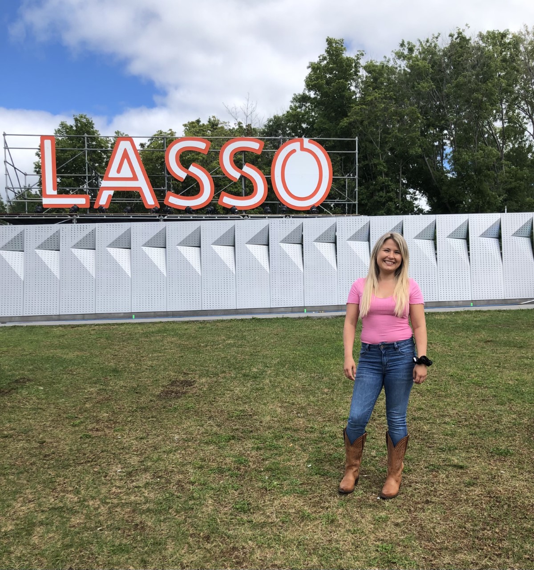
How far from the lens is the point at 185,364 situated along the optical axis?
6941 mm

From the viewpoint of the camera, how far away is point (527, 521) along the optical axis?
265 centimetres

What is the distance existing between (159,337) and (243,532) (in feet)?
22.9

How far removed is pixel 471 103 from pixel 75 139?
28.4 meters

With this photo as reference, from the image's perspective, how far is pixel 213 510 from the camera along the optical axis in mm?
2869

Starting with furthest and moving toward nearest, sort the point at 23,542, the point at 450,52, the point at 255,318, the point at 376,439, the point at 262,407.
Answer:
the point at 450,52 > the point at 255,318 > the point at 262,407 > the point at 376,439 > the point at 23,542

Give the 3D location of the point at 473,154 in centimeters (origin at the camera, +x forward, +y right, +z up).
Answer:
(2800, 1281, 807)

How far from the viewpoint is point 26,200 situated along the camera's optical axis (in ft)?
60.5

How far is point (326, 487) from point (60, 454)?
223 cm

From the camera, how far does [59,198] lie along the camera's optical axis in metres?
15.8

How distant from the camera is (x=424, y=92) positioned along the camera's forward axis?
99.2 feet

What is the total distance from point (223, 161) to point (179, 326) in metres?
7.48

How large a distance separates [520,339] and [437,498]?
6.11 metres

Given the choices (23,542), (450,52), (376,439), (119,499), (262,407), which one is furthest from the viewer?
(450,52)

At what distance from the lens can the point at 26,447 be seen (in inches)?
154

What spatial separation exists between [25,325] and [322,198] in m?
10.1

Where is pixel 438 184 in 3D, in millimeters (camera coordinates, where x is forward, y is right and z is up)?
(31297, 11881, 6950)

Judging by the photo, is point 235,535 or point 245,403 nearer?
point 235,535

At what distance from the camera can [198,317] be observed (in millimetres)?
12078

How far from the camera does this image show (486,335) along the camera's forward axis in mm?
8445

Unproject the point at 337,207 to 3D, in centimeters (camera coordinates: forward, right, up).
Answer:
(3083, 484, 527)

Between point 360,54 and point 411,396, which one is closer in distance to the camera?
point 411,396
